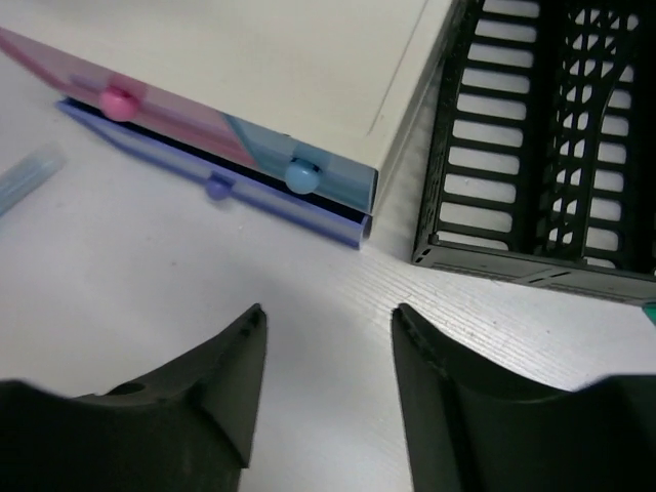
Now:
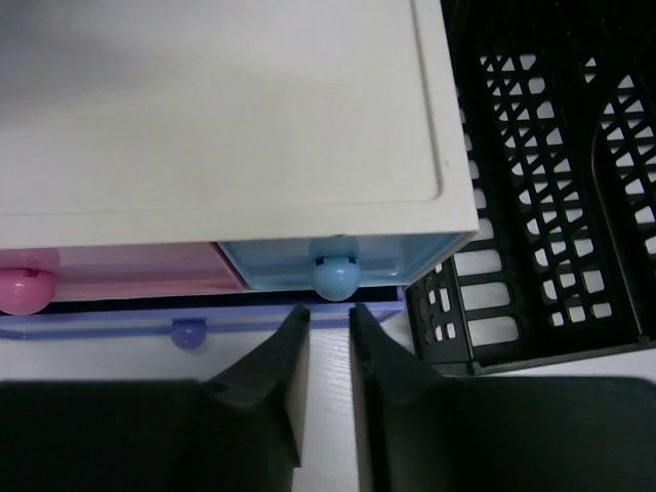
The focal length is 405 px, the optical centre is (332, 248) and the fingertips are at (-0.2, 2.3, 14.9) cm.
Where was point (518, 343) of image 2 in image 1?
[508, 235]
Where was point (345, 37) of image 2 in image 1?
out of view
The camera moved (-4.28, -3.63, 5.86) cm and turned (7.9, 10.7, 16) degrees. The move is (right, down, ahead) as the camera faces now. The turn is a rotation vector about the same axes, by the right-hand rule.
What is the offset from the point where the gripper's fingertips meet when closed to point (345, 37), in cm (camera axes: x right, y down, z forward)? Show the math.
In image 1: out of view, so can't triangulate
Estimated depth ~ 13.3 cm
Right of the camera = (x - centre x) * depth / focal length = (345 - 332) * 13.3 / 405 = 0.4 cm
Down from the camera = (y - centre y) * depth / focal length = (37 - 248) * 13.3 / 405 = -6.9 cm
From the fingertips = (right, down, depth) - fingertips = (0.4, -6.9, 13.3) - (-0.2, 2.3, 14.9) = (0.6, -9.2, -1.6) cm
Between the fingers? no
